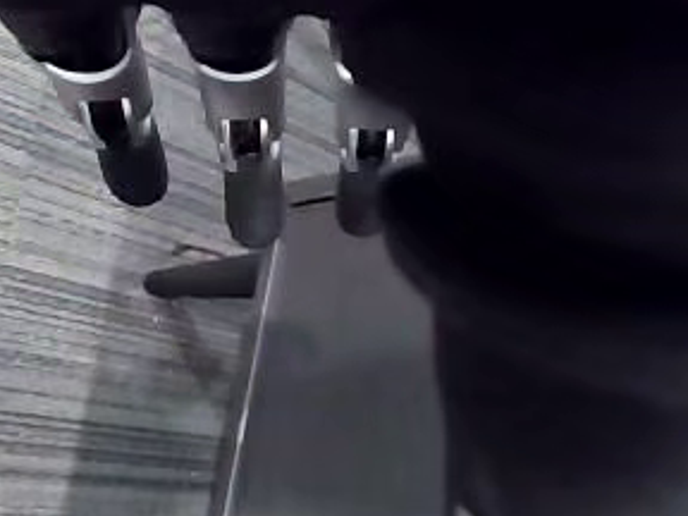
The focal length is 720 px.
1. depth from camera for the spot at pixel column 252, row 311
Measure in millimeters.
about 519 millimeters
2. depth from camera for the spot at pixel column 161, row 507
Measure in millimeters.
about 659 millimeters
3. depth from camera for the spot at pixel column 443, row 134
Measure in millimeters.
about 71 millimeters
4. depth from camera for the spot at pixel column 113, row 266
Measure in millimeters.
about 650 millimeters
5. depth from camera for the spot at pixel column 37, row 450
Measure in millimeters.
about 599 millimeters
6. depth from camera for the spot at pixel column 421, row 412
Measure in millimeters.
about 357 millimeters
7. Find the depth of the spot at pixel column 505, row 369. Measure in millimeters.
about 75 millimeters
